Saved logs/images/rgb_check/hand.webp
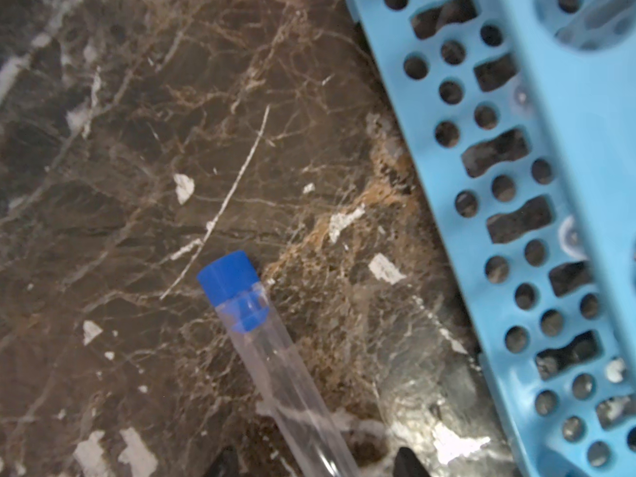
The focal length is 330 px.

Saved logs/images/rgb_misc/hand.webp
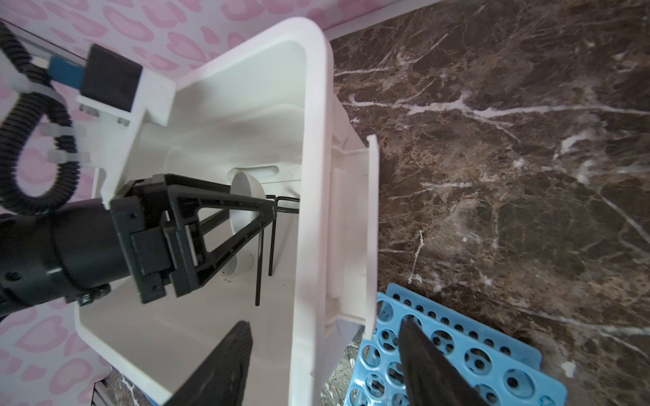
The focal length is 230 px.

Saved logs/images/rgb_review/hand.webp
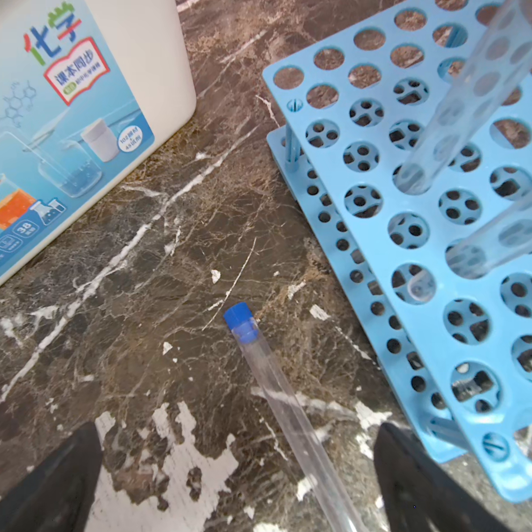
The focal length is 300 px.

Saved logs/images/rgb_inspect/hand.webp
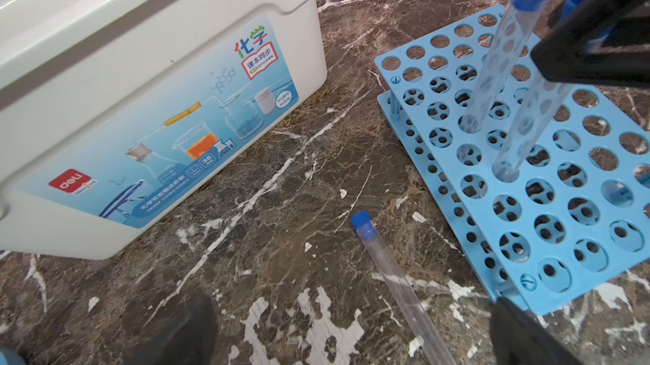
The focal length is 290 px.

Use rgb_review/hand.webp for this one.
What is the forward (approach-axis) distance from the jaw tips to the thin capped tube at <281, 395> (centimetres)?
5.5 centimeters
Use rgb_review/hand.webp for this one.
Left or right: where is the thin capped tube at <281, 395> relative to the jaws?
right
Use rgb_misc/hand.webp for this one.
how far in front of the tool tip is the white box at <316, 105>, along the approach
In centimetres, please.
6.7 centimeters
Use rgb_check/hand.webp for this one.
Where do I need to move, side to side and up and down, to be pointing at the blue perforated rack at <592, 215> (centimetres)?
right: 4.0 centimeters, up: 7.4 centimeters
